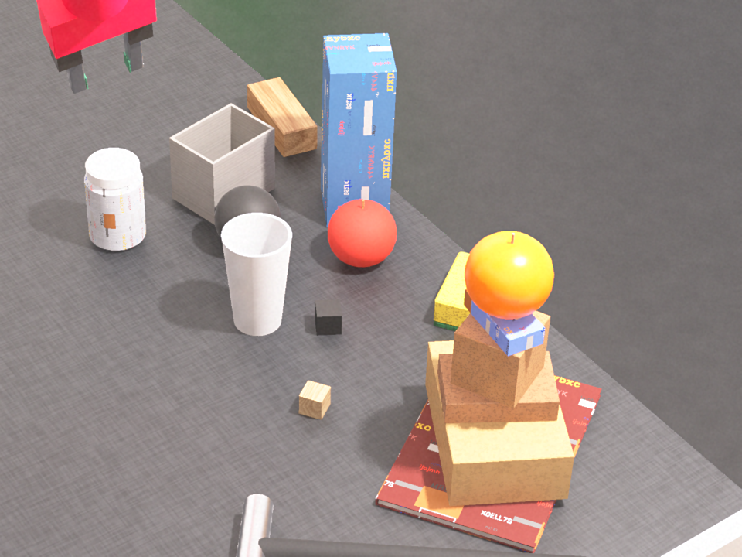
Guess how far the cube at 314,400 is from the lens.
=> about 1.69 m
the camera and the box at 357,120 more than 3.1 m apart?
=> no
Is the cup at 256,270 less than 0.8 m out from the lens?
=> no
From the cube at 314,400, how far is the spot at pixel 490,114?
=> about 2.10 m
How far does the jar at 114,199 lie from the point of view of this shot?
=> about 1.84 m
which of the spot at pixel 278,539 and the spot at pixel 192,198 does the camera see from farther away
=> the spot at pixel 192,198
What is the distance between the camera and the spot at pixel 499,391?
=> about 1.59 m
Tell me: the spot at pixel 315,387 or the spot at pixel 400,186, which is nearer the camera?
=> the spot at pixel 315,387
